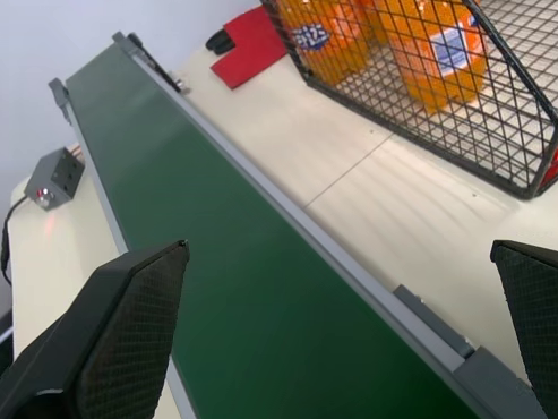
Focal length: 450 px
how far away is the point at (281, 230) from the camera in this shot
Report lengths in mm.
208 mm.

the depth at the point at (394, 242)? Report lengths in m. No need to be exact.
0.28 m.

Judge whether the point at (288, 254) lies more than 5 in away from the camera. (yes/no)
Yes.

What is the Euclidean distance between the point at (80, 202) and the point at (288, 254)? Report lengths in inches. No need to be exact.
16 in.

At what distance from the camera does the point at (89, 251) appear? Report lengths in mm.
456 mm.

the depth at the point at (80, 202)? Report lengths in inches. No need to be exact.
21 in.

